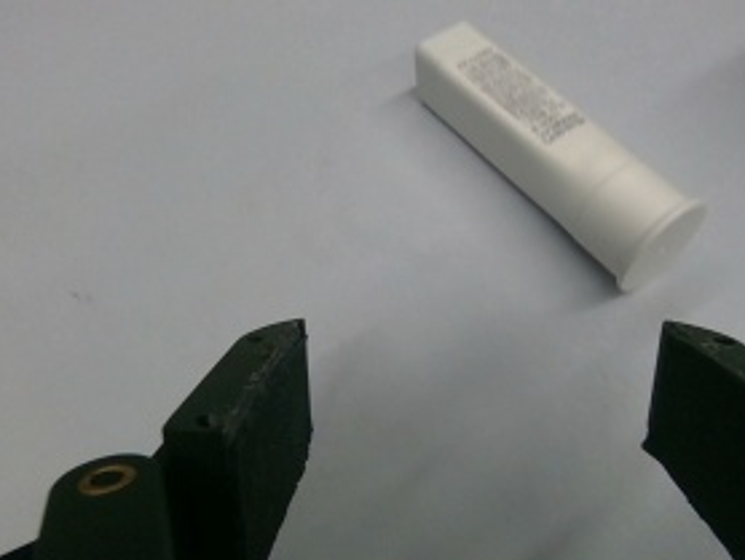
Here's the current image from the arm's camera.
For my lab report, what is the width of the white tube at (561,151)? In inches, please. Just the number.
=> 0.9
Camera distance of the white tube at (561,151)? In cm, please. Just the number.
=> 14.3
